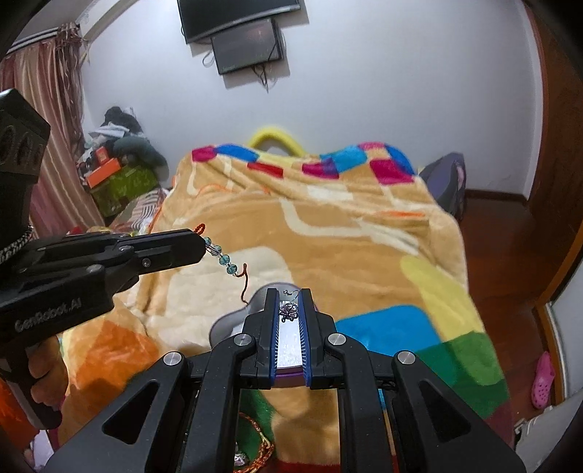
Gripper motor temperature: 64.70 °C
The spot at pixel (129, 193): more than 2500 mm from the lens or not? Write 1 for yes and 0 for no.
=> 0
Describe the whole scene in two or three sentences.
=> A black gripper reaches over a large surface with a multicoloured covering, where a white-and-dark object and a beaded string can be seen. Behind it is a pale wall with dark panels mounted high up, and a curtain hangs at the left. A reddish-brown floor is visible on the right.
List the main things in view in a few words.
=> Black gripper, covered surface, white-and-dark object, beaded string, curtain, wall-mounted dark panels
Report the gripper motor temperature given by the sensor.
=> The gripper motor temperature is 64.70 °C.
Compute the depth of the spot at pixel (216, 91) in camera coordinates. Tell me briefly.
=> 1164 mm from the camera.
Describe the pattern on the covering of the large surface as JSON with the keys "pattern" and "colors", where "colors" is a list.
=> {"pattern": "irregular patches", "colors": ["tan", "cream", "red", "blue", "green", "yellow"]}
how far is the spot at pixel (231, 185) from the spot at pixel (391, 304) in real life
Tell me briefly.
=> Roughly 505 mm in a straight line.
